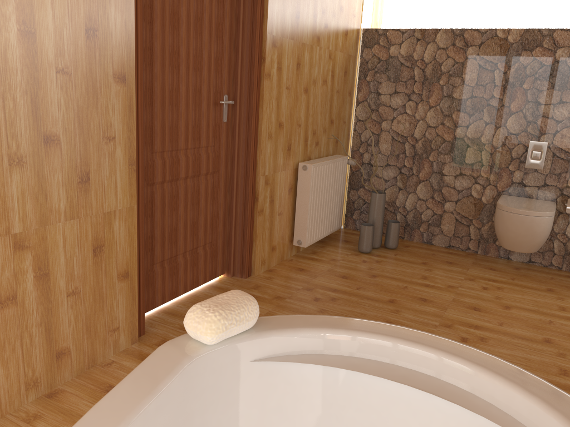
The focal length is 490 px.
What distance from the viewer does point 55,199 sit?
1.78 meters

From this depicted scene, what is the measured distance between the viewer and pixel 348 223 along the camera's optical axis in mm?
4427

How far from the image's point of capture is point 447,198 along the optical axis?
13.0 ft

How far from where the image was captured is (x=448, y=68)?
3789 millimetres

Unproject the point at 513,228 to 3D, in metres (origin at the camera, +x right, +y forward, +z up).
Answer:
(1.55, 3.34, -0.10)

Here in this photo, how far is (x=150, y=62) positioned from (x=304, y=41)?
4.22 ft

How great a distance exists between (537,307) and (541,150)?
1235 millimetres

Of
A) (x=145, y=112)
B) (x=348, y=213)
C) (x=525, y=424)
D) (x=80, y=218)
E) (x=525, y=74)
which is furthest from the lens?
(x=348, y=213)

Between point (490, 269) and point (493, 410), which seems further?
point (490, 269)

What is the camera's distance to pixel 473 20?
365 cm

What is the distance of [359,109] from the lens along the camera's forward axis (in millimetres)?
4185

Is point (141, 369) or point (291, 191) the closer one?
point (141, 369)

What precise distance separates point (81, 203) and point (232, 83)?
1311 mm

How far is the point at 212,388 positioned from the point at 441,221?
339 cm

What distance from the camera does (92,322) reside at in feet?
6.68

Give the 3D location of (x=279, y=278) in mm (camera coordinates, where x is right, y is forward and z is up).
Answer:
(-34, 3183, -422)

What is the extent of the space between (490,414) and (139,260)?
1723 mm

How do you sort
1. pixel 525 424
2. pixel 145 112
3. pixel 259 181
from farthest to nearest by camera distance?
pixel 259 181 > pixel 145 112 > pixel 525 424

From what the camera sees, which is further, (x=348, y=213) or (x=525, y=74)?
(x=348, y=213)

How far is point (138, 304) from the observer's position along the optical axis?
90.7 inches

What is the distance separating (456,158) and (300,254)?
146cm

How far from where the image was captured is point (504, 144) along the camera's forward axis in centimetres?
370

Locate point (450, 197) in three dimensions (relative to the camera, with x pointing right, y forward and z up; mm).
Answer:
(1329, 3961, 132)
